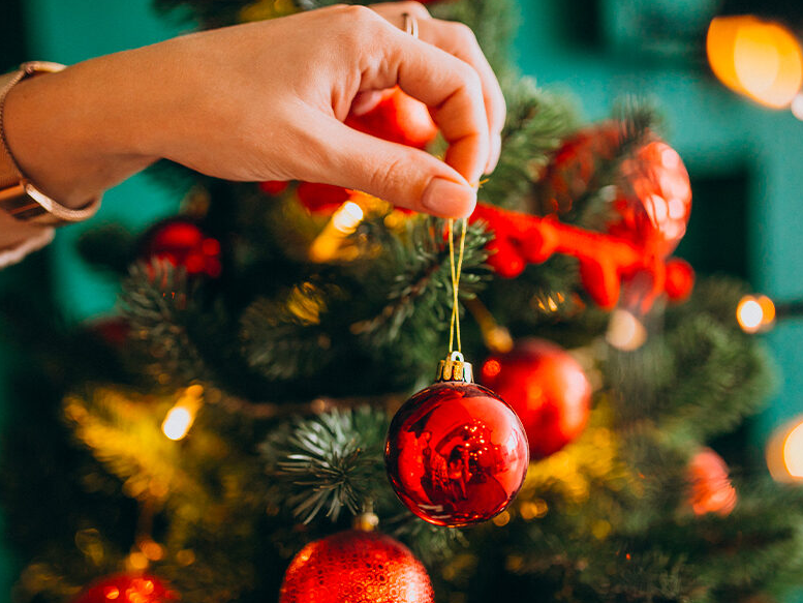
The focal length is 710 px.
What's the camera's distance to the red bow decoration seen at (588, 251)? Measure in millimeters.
323 mm or so.

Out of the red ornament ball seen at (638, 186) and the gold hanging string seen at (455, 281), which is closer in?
Pretty sure it's the gold hanging string.

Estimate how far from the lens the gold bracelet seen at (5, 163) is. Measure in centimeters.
The gold bracelet seen at (5, 163) sits about 31.1 cm away.

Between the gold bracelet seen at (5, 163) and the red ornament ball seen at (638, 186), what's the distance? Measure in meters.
It comes to 0.285 m.

